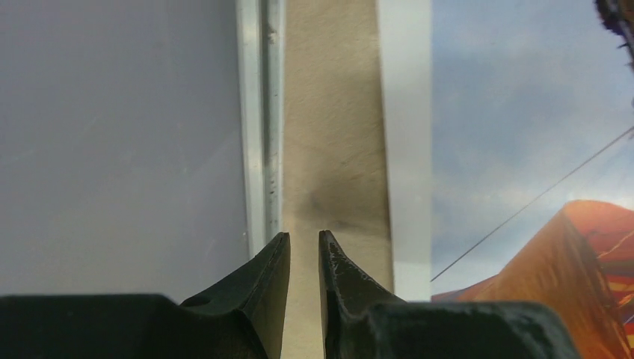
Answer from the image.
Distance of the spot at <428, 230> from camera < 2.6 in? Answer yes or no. no
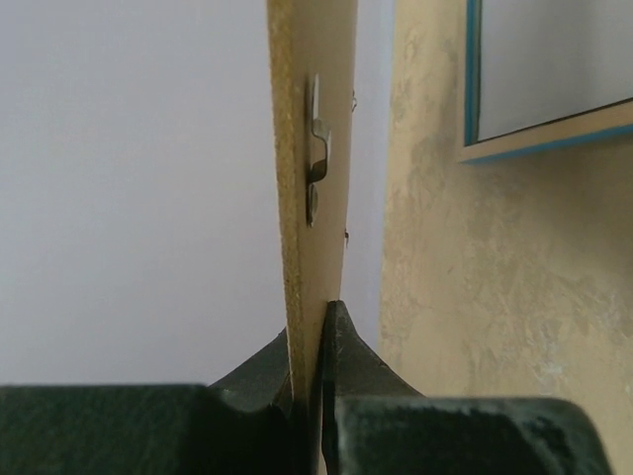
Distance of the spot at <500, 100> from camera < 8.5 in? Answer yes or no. no
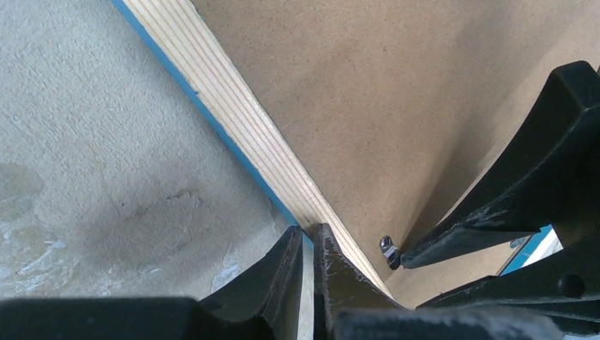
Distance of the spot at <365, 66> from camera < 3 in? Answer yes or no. no
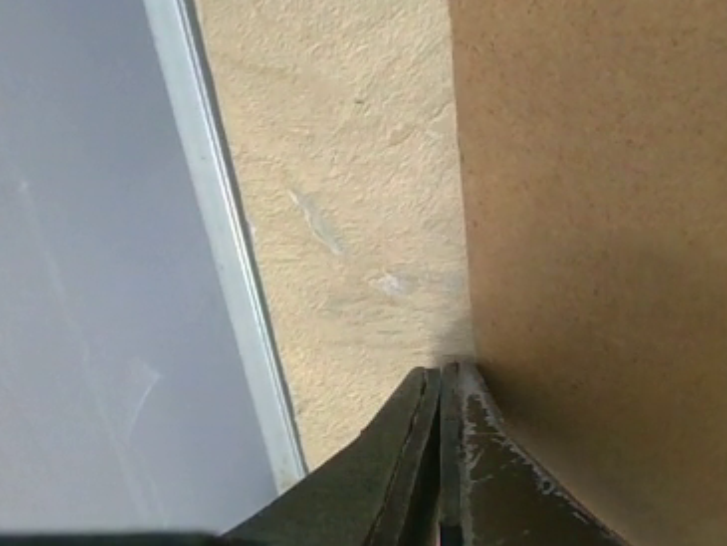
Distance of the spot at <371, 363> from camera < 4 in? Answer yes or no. no
